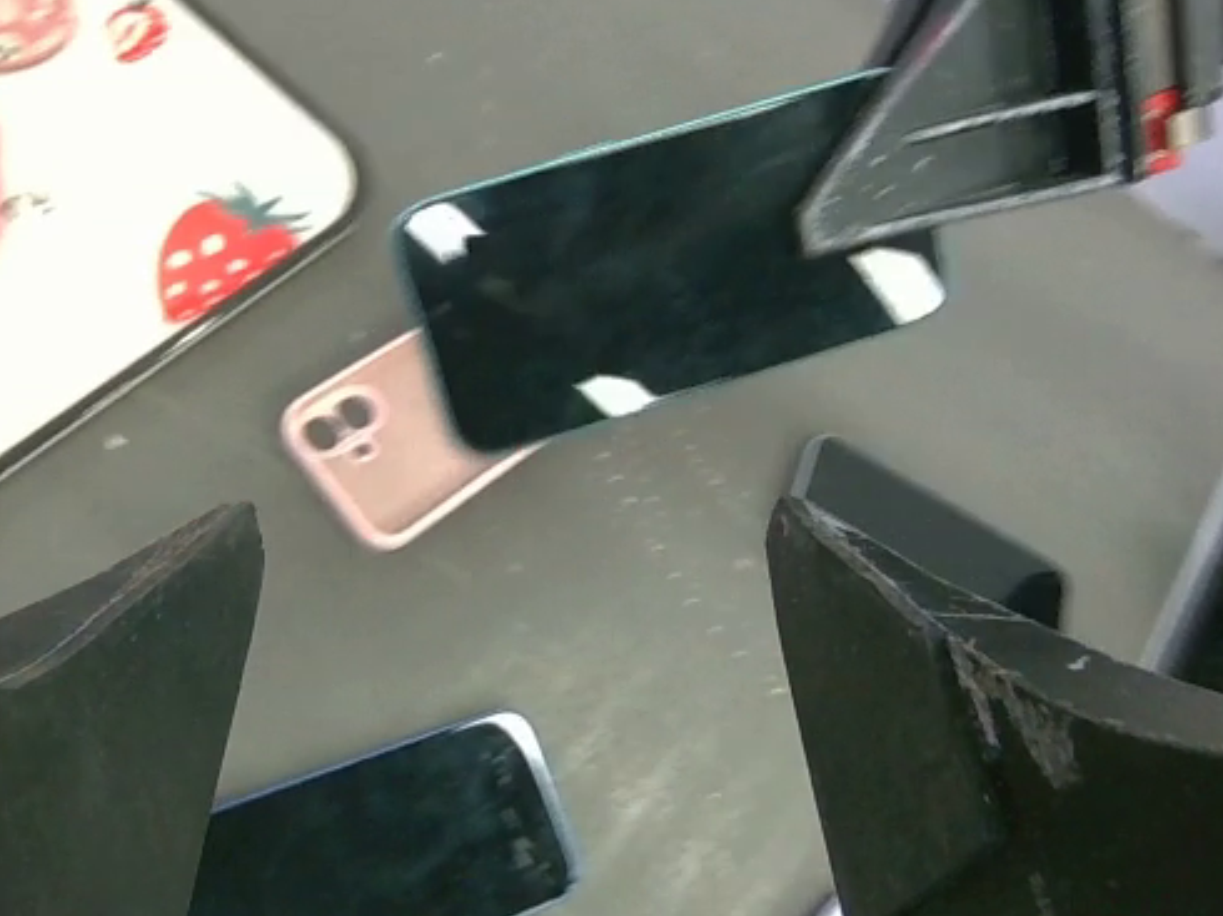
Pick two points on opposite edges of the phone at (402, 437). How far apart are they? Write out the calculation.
Actual size: about 8.0 cm
Opposite edges: (348, 366), (455, 508)
Size in the image = sqrt((455 - 348)^2 + (508 - 366)^2) = 178 px
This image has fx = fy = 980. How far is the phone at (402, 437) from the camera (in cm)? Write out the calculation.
Depth = focal length * actual size / size in the image = 980 * 8.0 / 178 = 44.0 cm
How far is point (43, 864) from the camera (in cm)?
8.2
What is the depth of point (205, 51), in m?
0.488
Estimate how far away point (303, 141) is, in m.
0.477
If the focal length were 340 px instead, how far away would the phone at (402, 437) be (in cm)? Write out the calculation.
Depth = focal length * actual size / size in the image = 340 * 8.0 / 178 = 15.3 cm
